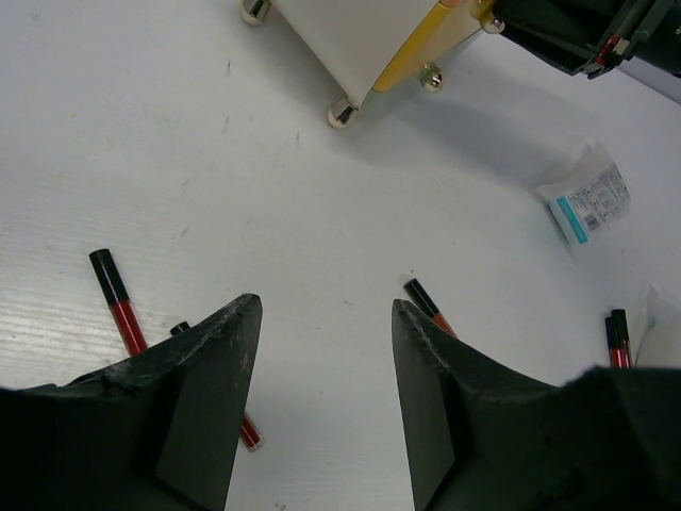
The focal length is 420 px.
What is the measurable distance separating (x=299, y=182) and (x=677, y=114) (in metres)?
0.742

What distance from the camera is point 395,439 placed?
0.346 meters

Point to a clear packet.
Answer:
(585, 199)

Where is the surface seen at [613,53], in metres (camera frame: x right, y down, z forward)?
(0.188, -0.142, 0.285)

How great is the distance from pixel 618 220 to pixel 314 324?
0.469 meters

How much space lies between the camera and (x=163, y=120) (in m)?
0.326

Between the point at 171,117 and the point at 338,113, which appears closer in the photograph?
the point at 171,117

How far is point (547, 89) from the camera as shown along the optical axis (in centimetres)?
56.7

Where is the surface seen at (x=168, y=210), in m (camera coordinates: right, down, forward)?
(-0.129, -0.037, 0.312)

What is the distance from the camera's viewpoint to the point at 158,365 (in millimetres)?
84

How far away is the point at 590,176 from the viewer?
488 millimetres

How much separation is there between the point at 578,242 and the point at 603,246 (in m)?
0.080

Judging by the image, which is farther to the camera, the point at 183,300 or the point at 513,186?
the point at 513,186

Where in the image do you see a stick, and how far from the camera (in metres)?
(117, 303), 0.274 metres

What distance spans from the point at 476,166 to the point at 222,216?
289 millimetres

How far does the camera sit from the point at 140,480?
6.8cm

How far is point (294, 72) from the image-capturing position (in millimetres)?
391

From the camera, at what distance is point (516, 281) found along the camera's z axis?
0.451 meters

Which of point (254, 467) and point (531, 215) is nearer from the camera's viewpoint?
point (254, 467)
